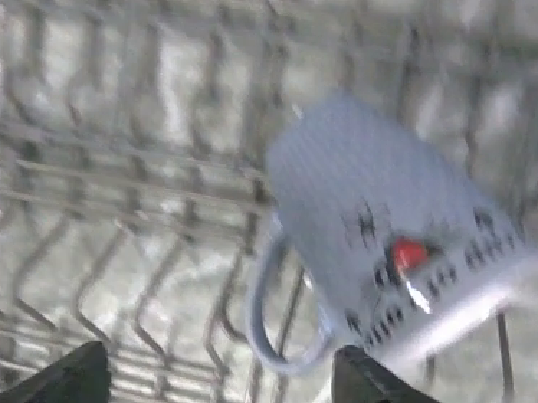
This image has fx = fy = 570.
**Nudging the dish rack seen at (105, 107) so it sits nearer the image's vertical centre line means moving it which way, left or right?**
Right.

**Which side edge, left or right, could the dish rack seen at (105, 107) reach with the shorter sideways trip?**
Left.

